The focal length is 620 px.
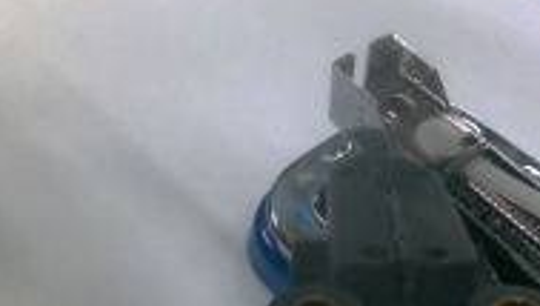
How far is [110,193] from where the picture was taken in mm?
147

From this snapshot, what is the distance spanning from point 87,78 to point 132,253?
60mm

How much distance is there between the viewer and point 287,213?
0.113 meters

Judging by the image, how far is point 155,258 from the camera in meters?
0.134

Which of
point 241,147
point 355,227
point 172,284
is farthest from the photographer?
point 241,147

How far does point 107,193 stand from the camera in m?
0.147

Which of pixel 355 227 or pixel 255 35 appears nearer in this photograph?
pixel 355 227

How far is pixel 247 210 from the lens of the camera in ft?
0.461

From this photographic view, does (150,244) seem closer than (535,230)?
No

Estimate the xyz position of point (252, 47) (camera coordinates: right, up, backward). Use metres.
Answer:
(-0.004, 0.030, -0.178)

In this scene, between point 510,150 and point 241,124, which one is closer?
point 510,150

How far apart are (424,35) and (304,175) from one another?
0.251 ft

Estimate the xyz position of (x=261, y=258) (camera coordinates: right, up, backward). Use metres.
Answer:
(-0.001, -0.021, -0.126)

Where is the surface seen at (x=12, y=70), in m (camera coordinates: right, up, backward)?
(-0.070, 0.023, -0.178)

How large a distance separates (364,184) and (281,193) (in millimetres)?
33

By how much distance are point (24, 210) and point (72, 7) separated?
0.076 meters

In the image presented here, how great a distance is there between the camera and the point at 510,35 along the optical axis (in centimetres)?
17.4

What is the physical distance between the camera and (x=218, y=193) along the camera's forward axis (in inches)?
5.68

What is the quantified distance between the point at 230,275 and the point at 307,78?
6.2cm

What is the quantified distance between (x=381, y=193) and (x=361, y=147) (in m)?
0.018

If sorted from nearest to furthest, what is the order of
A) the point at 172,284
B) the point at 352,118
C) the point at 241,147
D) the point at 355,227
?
the point at 355,227 → the point at 352,118 → the point at 172,284 → the point at 241,147

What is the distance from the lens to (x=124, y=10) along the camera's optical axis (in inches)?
7.59

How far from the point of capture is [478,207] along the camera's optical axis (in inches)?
3.62
